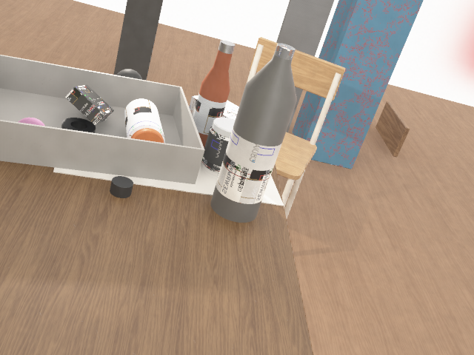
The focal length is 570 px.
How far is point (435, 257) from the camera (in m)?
3.030
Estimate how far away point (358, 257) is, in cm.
282.7
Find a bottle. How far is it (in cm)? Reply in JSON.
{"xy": [256, 139], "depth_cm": 92.3}
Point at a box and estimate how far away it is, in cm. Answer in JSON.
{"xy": [89, 103], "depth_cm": 110.4}
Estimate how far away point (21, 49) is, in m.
3.973
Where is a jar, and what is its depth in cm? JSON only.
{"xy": [143, 121], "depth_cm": 108.2}
